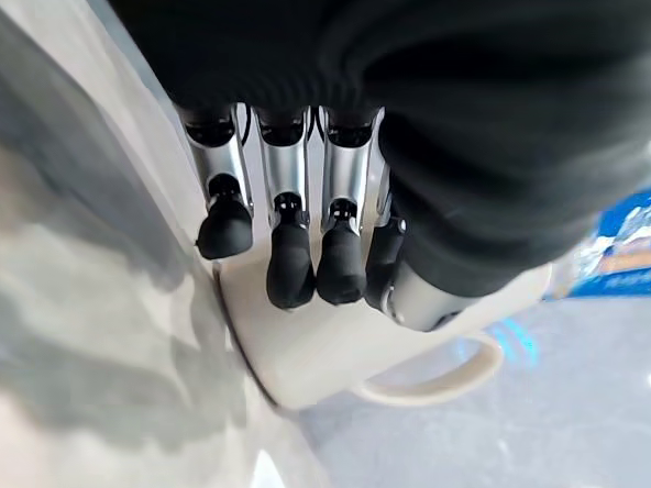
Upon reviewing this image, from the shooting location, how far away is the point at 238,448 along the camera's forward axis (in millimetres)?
107

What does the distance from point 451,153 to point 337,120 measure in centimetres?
6.7

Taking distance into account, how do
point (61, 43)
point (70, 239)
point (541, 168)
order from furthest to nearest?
1. point (61, 43)
2. point (70, 239)
3. point (541, 168)

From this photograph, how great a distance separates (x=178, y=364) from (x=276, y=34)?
84 mm

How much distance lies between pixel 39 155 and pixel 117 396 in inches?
2.07

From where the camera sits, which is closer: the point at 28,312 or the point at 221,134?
the point at 28,312

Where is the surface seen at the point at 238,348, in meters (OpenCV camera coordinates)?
(-0.042, 0.050, 0.162)

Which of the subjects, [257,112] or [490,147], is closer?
[490,147]

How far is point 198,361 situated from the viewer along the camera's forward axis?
0.111m

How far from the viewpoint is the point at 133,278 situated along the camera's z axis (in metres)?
0.091

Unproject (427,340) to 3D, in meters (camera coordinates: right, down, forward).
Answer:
(0.054, 0.052, 0.183)

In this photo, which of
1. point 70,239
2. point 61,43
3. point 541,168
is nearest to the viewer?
point 541,168

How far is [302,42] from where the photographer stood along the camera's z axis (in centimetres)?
6.2

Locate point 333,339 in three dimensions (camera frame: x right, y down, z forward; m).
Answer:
(0.004, 0.047, 0.166)

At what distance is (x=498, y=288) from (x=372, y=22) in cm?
6.0

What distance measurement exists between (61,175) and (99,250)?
0.060 ft

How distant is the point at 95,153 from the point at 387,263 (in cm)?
9.6

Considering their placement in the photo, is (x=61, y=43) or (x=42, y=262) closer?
(x=42, y=262)

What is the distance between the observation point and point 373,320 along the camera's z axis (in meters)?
0.169

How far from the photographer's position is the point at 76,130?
0.314 ft

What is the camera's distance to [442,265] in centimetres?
7.8

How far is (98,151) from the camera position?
0.105 metres

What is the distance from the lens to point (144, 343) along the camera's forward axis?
0.082 m
